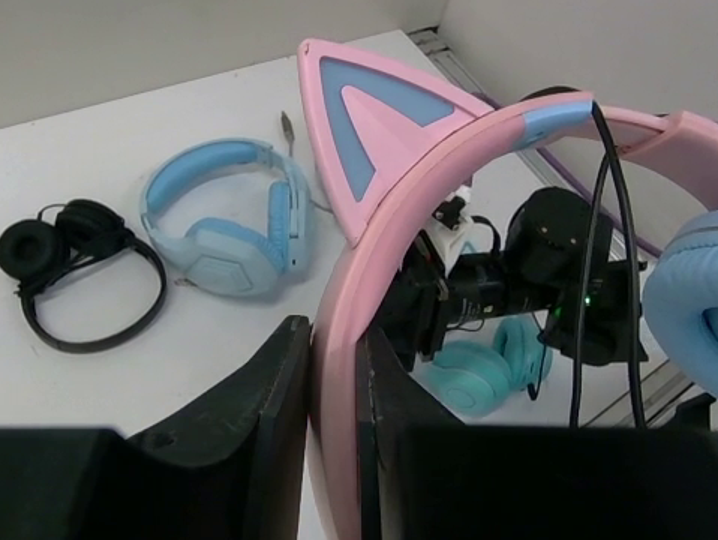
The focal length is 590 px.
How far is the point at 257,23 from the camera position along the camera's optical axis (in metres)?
0.84

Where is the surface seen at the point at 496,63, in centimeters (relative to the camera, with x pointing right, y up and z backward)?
(23.7, 35.5, -101.0)

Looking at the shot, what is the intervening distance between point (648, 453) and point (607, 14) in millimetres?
917

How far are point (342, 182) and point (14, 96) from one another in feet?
2.44

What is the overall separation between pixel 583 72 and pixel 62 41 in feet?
2.35

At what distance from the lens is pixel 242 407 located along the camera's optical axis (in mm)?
90

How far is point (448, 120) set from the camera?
146 mm

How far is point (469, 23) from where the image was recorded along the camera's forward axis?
3.377 ft

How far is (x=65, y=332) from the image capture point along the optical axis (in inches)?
24.59

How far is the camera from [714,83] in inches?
28.56

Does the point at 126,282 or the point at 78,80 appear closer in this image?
the point at 126,282

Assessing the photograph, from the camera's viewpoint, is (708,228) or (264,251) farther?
(264,251)

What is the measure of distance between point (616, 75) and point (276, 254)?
0.56 metres

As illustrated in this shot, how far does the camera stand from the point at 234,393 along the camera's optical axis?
0.10 metres

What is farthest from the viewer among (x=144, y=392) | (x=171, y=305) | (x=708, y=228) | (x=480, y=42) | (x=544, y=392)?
(x=480, y=42)

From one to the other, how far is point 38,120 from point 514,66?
73.0cm

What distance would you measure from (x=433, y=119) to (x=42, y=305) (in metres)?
0.61

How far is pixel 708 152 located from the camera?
170mm

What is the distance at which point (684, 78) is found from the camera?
753 millimetres

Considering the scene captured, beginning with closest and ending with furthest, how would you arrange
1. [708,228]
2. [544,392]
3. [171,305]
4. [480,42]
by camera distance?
[708,228] → [171,305] → [544,392] → [480,42]

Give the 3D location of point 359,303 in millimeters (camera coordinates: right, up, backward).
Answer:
(0, -7, -131)

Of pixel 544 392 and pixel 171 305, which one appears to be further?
pixel 544 392

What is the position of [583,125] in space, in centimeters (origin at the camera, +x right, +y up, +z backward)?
(6.0, 3.9, -15.8)
